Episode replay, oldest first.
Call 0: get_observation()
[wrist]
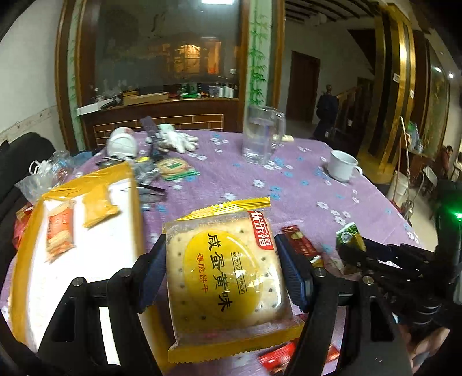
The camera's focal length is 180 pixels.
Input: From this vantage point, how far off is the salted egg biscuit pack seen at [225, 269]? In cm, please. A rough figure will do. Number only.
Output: 9
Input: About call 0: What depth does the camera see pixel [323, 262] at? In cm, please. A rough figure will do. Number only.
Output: 22
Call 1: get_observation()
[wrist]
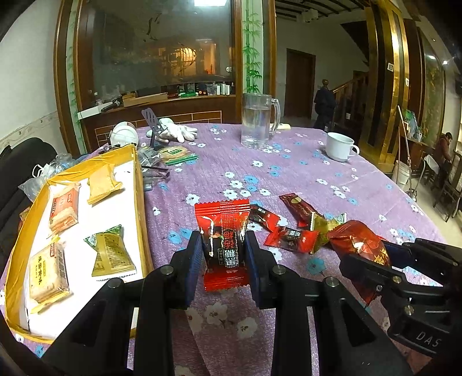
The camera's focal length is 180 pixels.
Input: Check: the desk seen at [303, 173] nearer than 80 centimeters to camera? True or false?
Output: true
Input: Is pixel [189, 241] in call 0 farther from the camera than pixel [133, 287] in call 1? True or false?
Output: true
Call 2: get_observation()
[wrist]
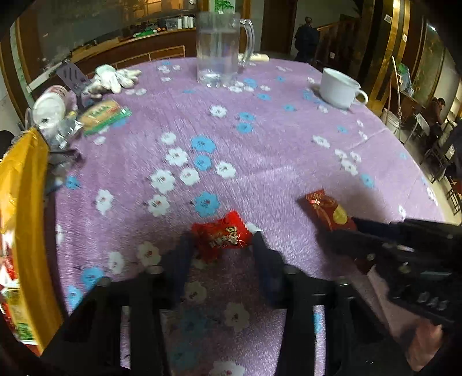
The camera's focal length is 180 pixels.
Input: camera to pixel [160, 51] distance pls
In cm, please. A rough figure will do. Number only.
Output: 73
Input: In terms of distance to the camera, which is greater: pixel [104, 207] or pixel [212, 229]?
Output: pixel [104, 207]
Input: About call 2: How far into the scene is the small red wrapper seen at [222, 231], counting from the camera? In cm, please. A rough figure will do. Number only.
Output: 12
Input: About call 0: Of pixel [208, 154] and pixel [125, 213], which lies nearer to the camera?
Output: pixel [125, 213]
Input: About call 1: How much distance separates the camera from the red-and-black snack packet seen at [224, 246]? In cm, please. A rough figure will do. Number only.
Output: 11
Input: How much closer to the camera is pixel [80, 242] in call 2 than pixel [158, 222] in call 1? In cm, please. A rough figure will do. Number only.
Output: 11
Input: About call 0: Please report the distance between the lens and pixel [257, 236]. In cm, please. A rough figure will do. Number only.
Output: 10
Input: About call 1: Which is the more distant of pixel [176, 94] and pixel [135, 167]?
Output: pixel [176, 94]
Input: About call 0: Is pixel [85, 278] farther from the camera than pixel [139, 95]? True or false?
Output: false
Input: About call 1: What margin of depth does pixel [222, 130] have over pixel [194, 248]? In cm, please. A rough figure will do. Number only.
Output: 48
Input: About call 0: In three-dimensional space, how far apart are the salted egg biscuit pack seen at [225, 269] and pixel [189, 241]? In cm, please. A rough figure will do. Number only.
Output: 3
